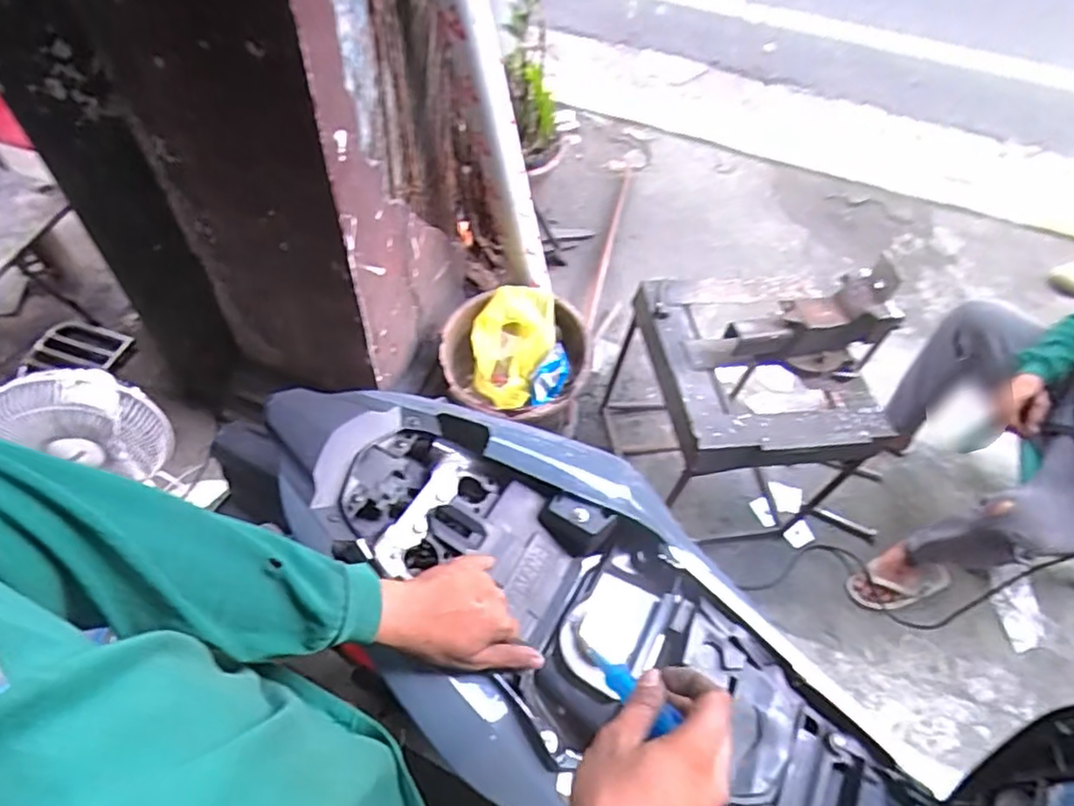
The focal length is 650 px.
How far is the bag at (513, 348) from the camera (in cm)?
154.4
